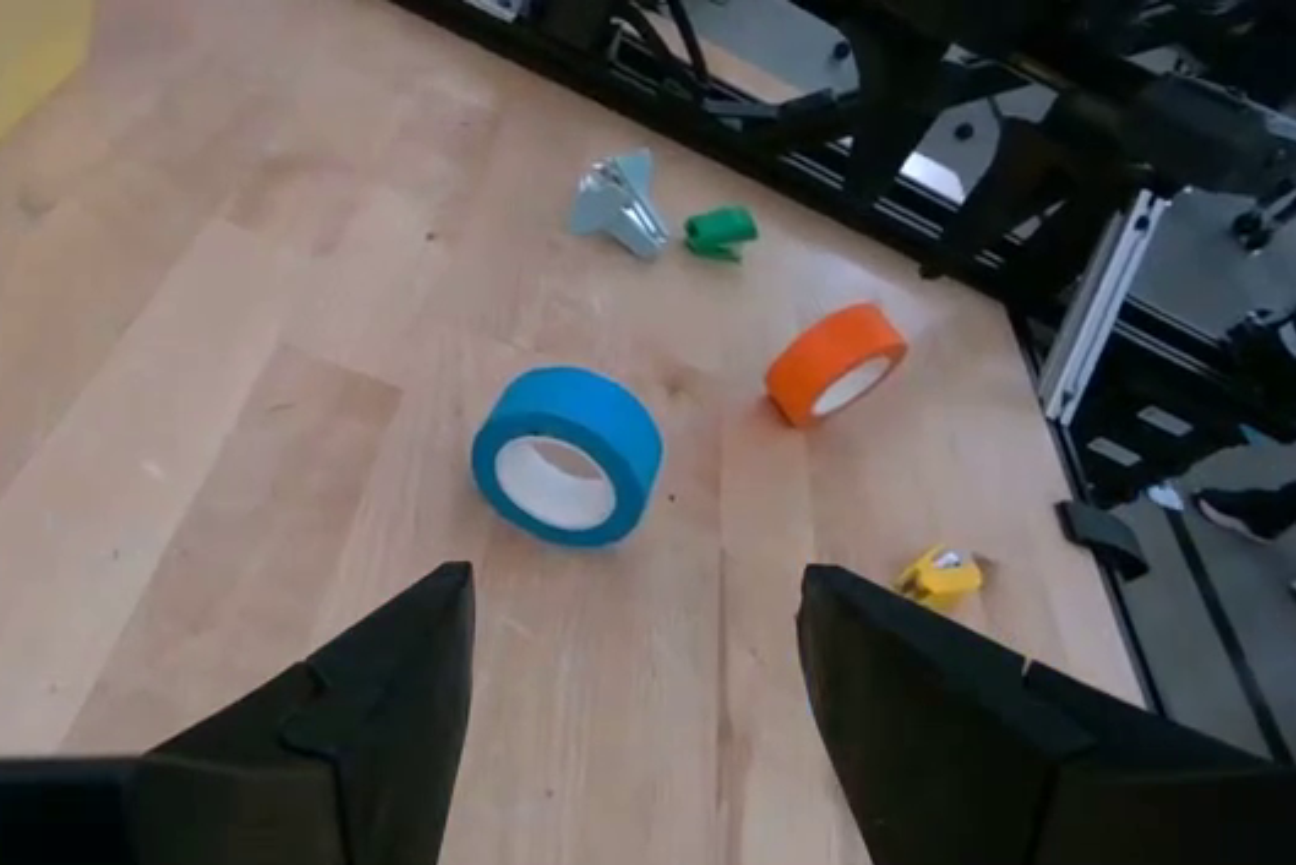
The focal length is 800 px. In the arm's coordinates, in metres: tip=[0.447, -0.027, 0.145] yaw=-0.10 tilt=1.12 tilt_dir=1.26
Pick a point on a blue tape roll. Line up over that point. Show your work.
Blue tape roll: at (581, 420)
Spot straight below the gripper: (381, 853)
Error right in the image ≈ 0.031 m
Error up in the image ≈ 0.113 m
Image right, in the arm's axes = (cos(yaw), sin(yaw)) = (cos(-0.10), sin(-0.10)) = (0.995, -0.100)
Image up, in the arm's axes = (-sin(yaw), cos(yaw)) = (0.100, 0.995)
Move = error right × image right + error up × image up = 0.031 × (0.995, -0.100) + 0.113 × (0.100, 0.995) = (0.042, 0.109) m
Goal = tip + move = (0.447, -0.027) + (0.042, 0.109) = (0.489, 0.082) m
Distance to move = √(0.042² + 0.109²) = 0.117 m
Already lined up (within 0.02 m)? 0.117 ≥ 0.02, so no
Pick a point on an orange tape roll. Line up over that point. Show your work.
Orange tape roll: at (841, 356)
Spot straight below the gripper: (381, 853)
Error right in the image ≈ 0.159 m
Error up in the image ≈ 0.203 m
Image right, in the arm's axes = (cos(yaw), sin(yaw)) = (cos(-0.10), sin(-0.10)) = (0.995, -0.100)
Image up, in the arm's axes = (-sin(yaw), cos(yaw)) = (0.100, 0.995)
Move = error right × image right + error up × image up = 0.159 × (0.995, -0.100) + 0.203 × (0.100, 0.995) = (0.179, 0.186) m
Goal = tip + move = (0.447, -0.027) + (0.179, 0.186) = (0.626, 0.159) m
Distance to move = √(0.179² + 0.186²) = 0.258 m
Already lined up (within 0.02 m)? 0.258 ≥ 0.02, so no
